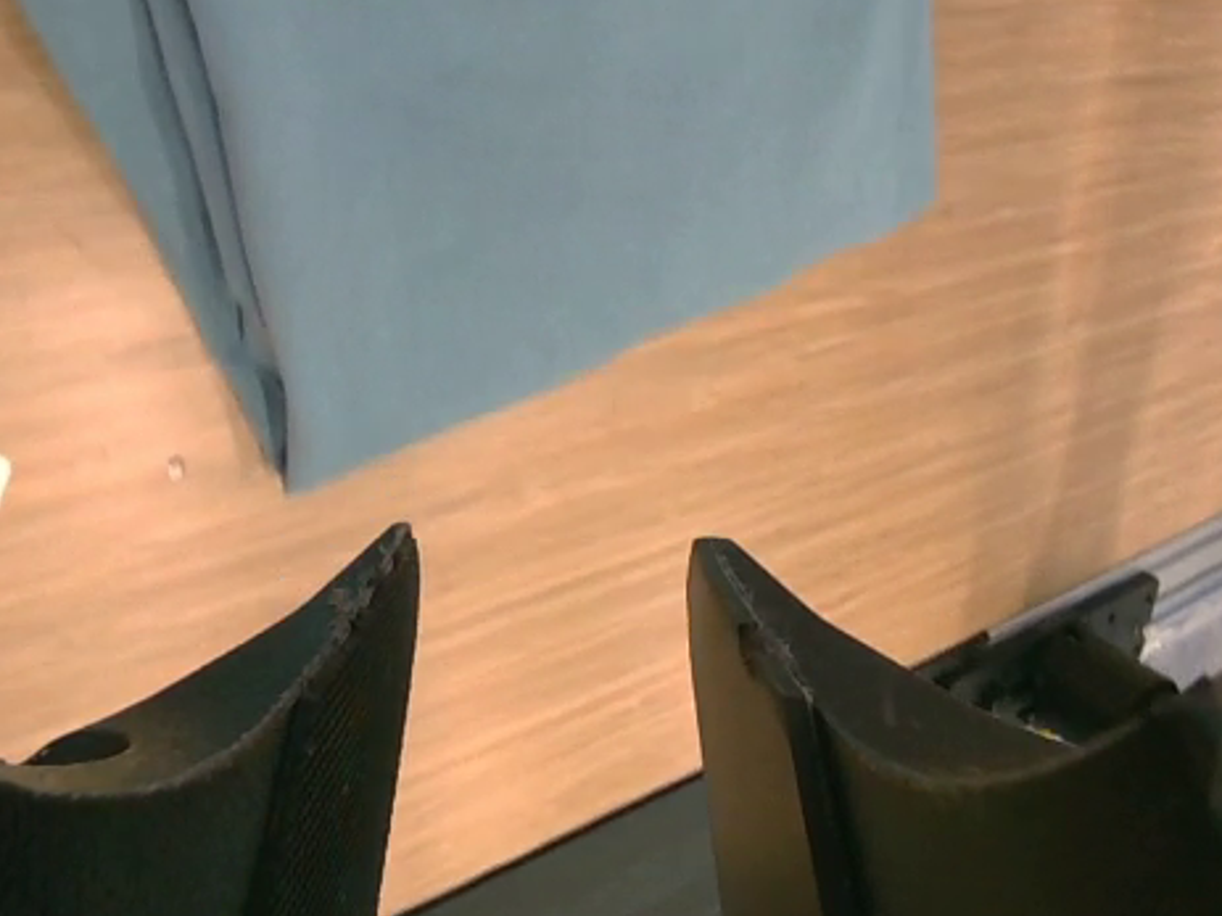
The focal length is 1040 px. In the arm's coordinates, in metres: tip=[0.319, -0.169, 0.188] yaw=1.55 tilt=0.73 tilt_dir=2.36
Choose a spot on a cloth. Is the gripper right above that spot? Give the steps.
Cloth: pixel (479, 80)
Where the gripper would land: (240, 295)
Gap right in the picture: about 0.070 m
Gap up in the picture: about 0.054 m
Picture right, in the arm's axes = (cos(yaw), sin(yaw)) = (cos(1.55), sin(1.55)) = (0.021, 1.000)
Picture up, in the arm's axes = (-sin(yaw), cos(yaw)) = (-1.000, 0.021)
Move = gap right * picture right + gap up * picture up = 0.070 * (0.021, 1.000) + 0.054 * (-1.000, 0.021) = (-0.053, 0.071) m
Target = tip + move = (0.319, -0.169) + (-0.053, 0.071) = (0.266, -0.098) m
Length of the move = sqrt((-0.053)^2 + 0.071^2) = 0.089 m
Lined up (within 0.02 m)? 0.089 >= 0.02, so no
